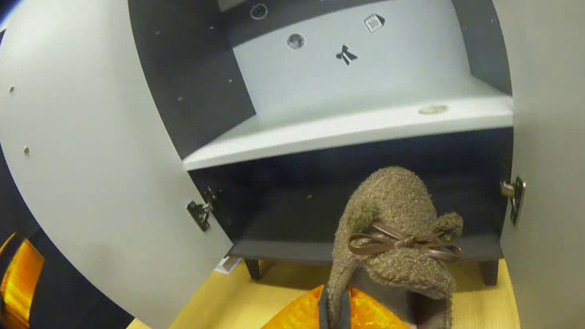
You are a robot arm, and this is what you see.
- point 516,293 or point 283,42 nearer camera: Point 516,293.
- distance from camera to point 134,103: 33.1 centimetres.
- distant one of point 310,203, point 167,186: Point 310,203.
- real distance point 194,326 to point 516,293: 55.7 centimetres.
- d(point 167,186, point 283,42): 39.7 centimetres.
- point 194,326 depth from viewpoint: 40.3 centimetres.
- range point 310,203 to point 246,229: 14.2 centimetres.
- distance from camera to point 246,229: 48.9 centimetres.
